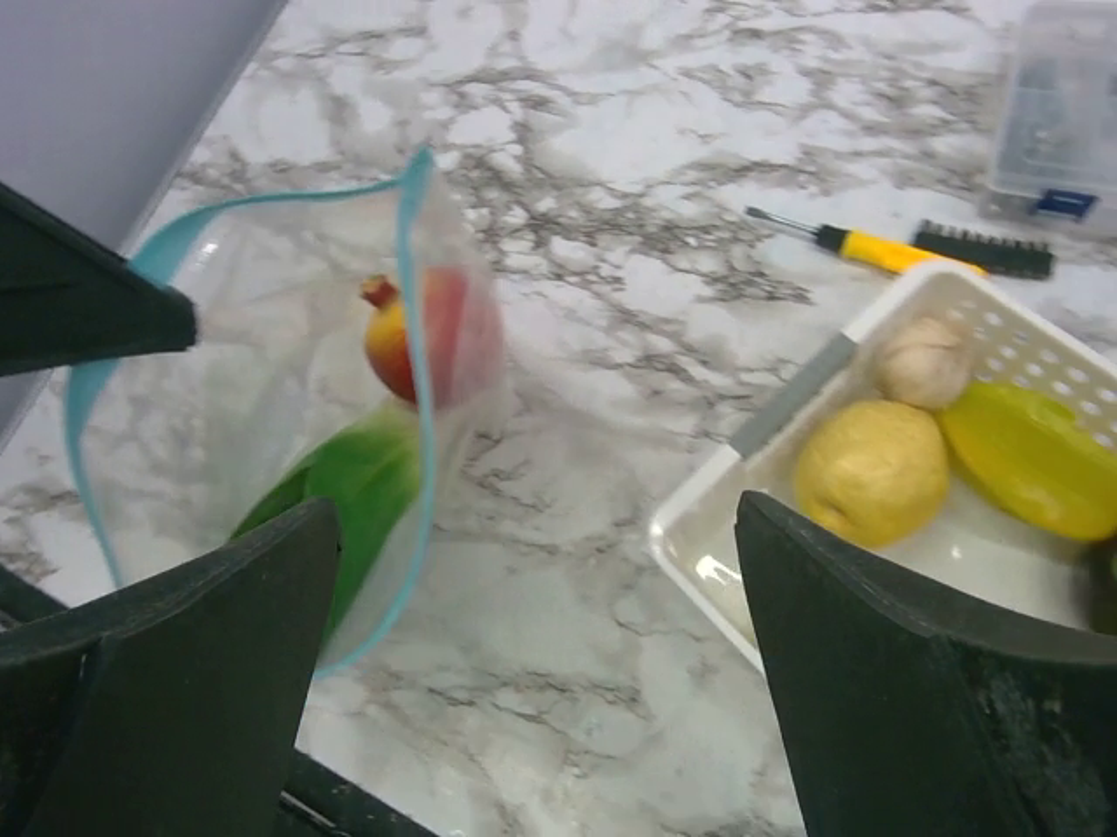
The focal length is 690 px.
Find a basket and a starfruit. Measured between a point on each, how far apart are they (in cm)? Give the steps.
Basket: at (979, 550), depth: about 36.2 cm
Starfruit: at (1025, 454), depth: about 33.2 cm
Offset in the image plane: about 5.3 cm
Depth offset = 36.2 - 33.2 = 3.0 cm
Straight-line distance = sqrt(offset in the image plane^2 + depth offset^2) = sqrt(5.3^2 + 3.0^2) = 6.1 cm
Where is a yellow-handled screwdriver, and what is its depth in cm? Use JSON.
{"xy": [856, 244], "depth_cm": 42.1}
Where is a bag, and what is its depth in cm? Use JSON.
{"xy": [203, 436], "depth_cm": 50.5}
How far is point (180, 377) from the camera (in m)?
0.528
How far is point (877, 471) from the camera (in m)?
0.321
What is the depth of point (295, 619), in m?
0.122
